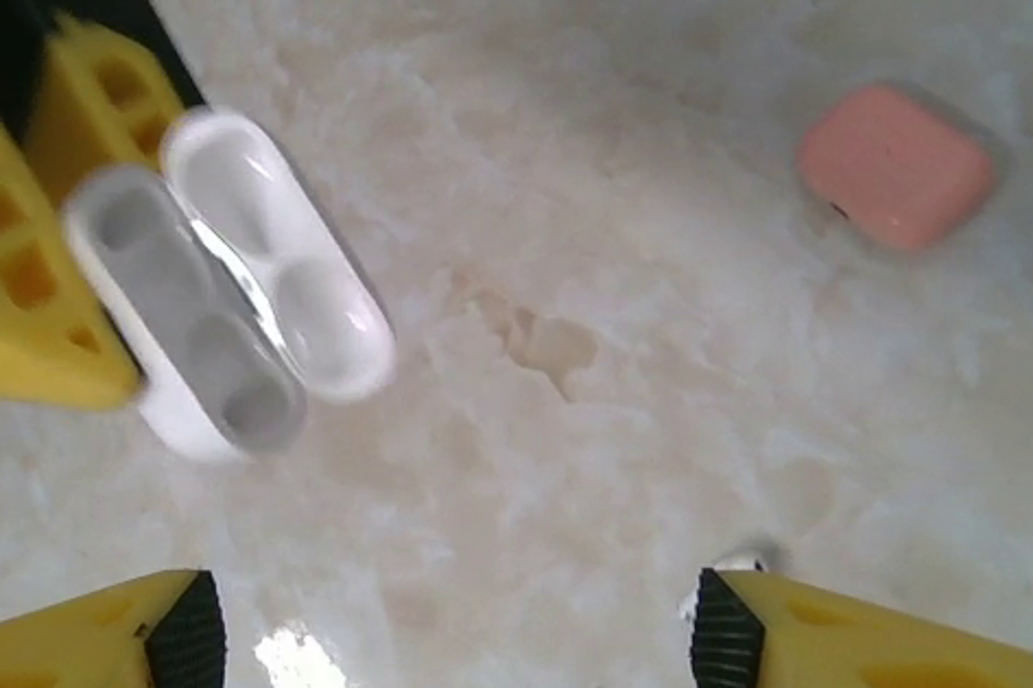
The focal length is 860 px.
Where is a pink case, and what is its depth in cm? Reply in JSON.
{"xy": [896, 164], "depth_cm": 28.9}
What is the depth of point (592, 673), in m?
0.294
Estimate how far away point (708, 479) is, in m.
0.300
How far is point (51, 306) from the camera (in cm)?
14.7
